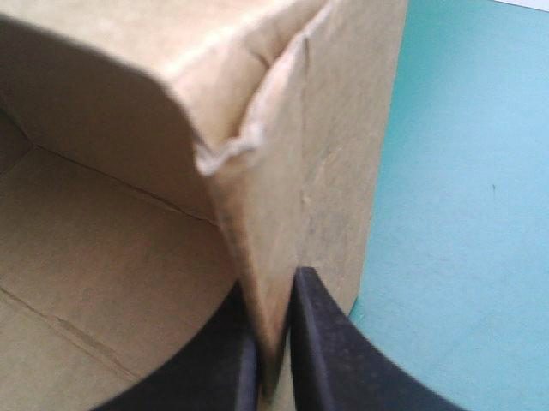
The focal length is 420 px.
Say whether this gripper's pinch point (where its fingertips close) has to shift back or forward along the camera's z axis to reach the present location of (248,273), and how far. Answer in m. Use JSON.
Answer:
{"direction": "back", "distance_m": 0.043}

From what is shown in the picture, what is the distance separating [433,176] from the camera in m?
0.288

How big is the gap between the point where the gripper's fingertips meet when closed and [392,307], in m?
0.136

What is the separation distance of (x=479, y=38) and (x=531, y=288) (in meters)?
0.232

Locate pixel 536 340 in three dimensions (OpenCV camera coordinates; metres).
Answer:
(0.134, 0.079, 0.218)

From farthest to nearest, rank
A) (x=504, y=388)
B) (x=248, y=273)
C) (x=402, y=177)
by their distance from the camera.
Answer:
(x=402, y=177) → (x=504, y=388) → (x=248, y=273)

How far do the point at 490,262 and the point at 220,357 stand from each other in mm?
219

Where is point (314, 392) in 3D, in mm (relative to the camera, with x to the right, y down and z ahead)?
(7, 33, 69)

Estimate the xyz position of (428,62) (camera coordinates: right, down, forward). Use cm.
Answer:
(13.1, -10.4, 36.0)

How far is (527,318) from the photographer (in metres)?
0.225

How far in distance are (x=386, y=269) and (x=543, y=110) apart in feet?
0.588

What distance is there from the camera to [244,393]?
6.3 cm

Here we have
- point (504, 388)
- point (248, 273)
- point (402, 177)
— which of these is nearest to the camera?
point (248, 273)

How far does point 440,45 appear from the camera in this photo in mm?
371

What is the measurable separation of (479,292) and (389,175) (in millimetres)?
93

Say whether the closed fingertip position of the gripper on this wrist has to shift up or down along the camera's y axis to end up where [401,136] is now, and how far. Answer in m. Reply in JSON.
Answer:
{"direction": "up", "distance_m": 0.068}

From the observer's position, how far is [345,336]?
0.271 feet

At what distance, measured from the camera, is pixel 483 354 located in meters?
0.217

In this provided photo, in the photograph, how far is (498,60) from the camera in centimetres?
35.1

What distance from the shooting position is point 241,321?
0.088 m

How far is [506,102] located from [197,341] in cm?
32.1

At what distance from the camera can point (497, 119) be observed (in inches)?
12.31

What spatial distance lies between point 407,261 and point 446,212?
0.147 ft

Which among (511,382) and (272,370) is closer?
(272,370)

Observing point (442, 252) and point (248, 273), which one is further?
point (442, 252)

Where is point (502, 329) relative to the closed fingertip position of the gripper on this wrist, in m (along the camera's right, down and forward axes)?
(0.118, 0.043, 0.101)

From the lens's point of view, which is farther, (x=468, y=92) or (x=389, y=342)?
(x=468, y=92)
